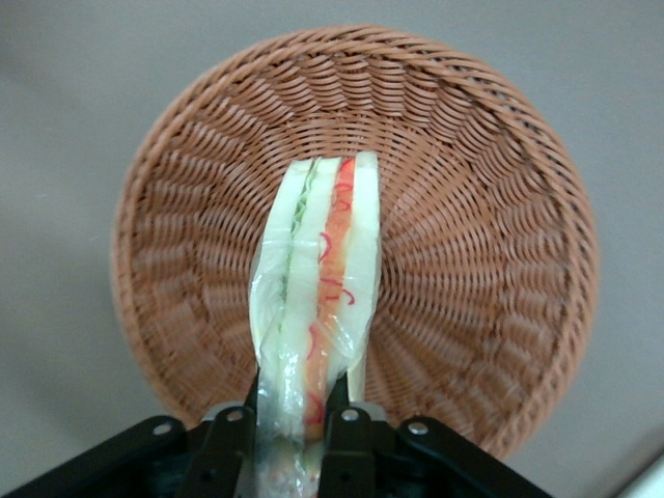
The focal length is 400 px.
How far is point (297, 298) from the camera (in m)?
0.15
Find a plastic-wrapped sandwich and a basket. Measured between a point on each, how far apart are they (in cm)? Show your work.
Plastic-wrapped sandwich: pixel (316, 265), depth ≈ 16.1 cm
Basket: pixel (480, 327), depth ≈ 27.5 cm
Gap across the image ≈ 11.7 cm
Depth gap = 27.5 - 16.1 = 11.4 cm
Total distance = √(gap across the image² + depth gap²) = √(11.7² + 11.4²) = 16.3 cm
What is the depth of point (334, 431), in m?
0.11
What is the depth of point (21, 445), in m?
0.36
